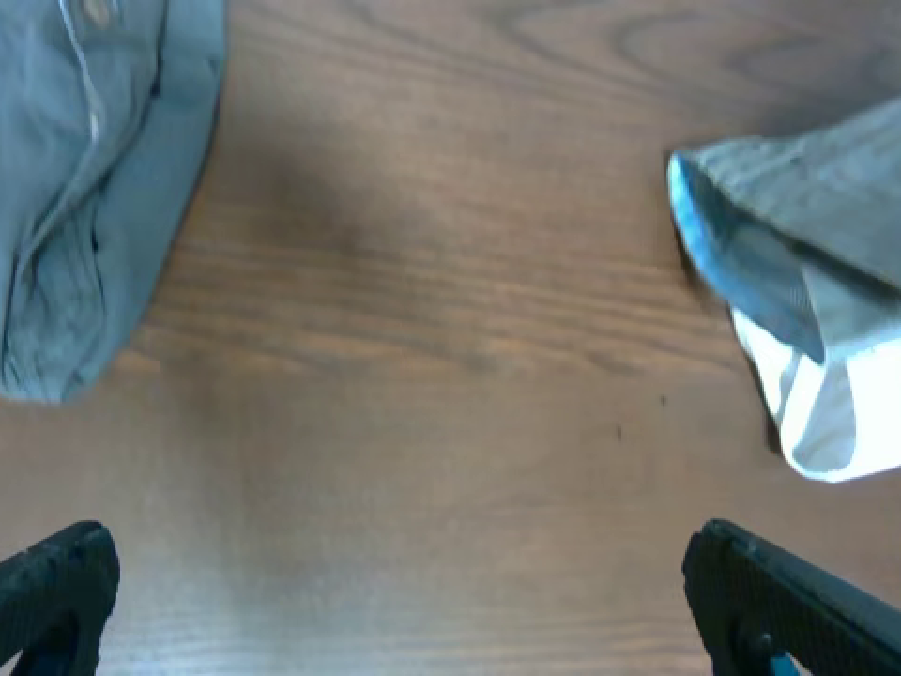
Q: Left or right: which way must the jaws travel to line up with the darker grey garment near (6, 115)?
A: Left
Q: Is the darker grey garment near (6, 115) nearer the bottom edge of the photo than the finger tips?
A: No
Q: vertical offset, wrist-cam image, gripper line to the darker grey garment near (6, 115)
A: Up: 4.3 centimeters
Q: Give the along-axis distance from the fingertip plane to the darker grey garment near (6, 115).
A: 22.0 centimeters
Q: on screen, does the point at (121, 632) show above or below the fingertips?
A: Below
